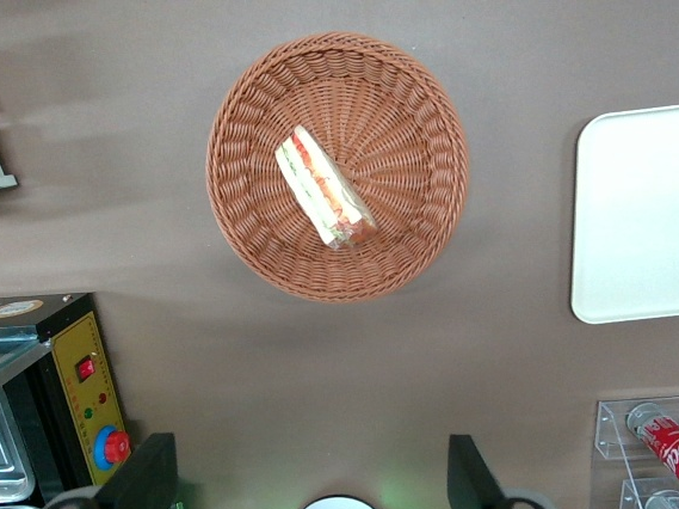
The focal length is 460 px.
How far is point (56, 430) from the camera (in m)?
0.543
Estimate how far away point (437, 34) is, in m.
0.518
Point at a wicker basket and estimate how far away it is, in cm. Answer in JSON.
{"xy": [375, 108], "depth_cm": 53.2}
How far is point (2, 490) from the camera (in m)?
0.576
